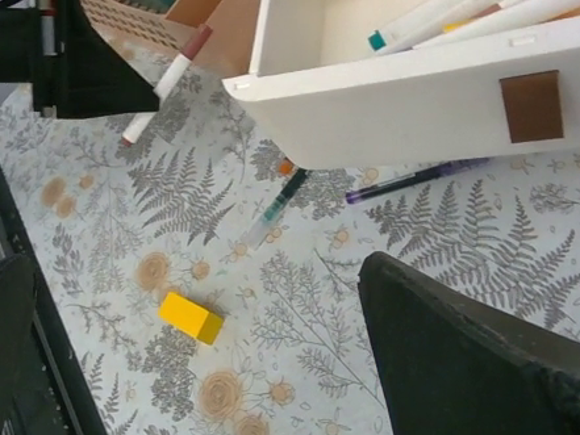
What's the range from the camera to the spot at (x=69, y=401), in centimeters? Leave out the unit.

52.6

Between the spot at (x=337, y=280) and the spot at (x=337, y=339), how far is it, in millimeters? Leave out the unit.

47

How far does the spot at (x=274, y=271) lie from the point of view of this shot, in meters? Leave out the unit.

0.494

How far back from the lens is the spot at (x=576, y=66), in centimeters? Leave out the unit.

22.7

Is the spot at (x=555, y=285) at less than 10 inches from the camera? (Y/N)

N.

